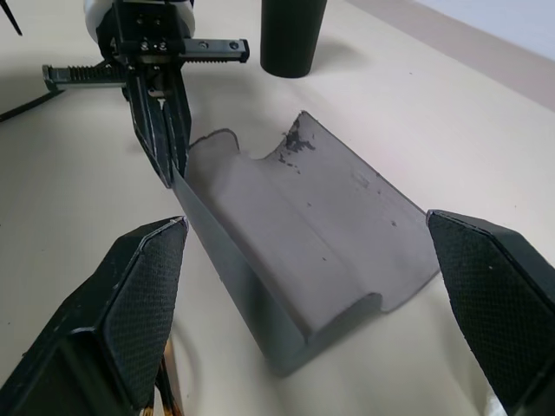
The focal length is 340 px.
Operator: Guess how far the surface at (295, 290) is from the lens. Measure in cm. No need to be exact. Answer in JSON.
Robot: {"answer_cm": 20}
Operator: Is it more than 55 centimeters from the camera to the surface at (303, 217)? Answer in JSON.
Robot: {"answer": false}
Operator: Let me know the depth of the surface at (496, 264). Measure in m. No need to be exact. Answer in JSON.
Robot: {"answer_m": 0.07}
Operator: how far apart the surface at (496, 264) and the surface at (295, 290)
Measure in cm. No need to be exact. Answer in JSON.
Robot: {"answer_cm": 14}
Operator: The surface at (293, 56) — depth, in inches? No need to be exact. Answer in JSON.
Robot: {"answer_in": 15}
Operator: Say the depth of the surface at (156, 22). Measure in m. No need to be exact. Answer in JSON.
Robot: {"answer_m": 0.22}
